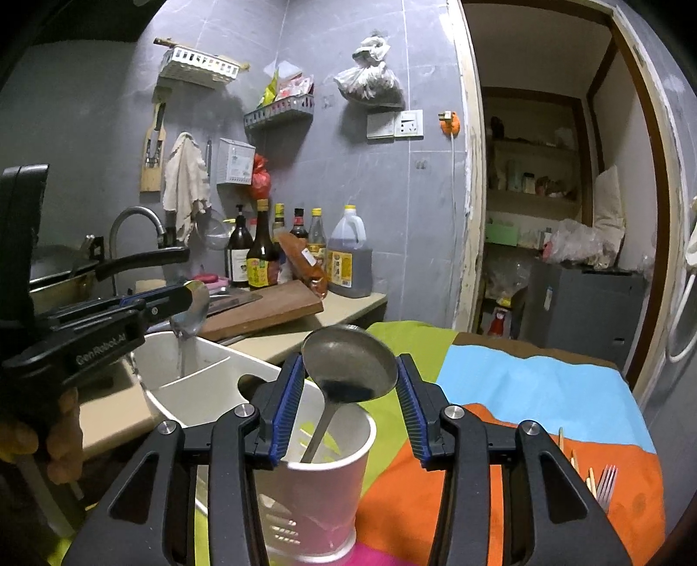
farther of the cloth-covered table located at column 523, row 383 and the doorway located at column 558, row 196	The doorway.
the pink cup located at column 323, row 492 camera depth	84 mm.
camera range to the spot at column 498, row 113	1425 mm.
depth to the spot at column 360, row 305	670 mm.
